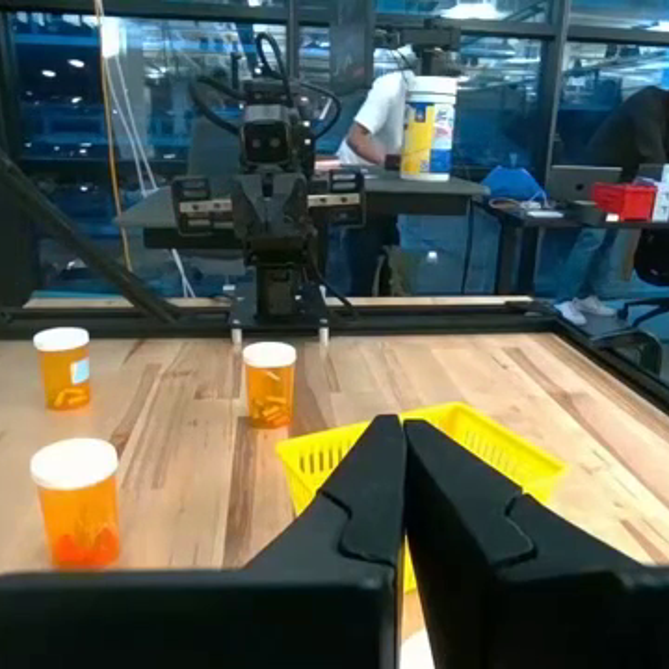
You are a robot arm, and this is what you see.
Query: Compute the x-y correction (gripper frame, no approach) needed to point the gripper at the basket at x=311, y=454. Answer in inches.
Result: Left 1.5 in; down 6.0 in.
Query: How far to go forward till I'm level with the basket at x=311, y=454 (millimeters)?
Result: 244 mm.
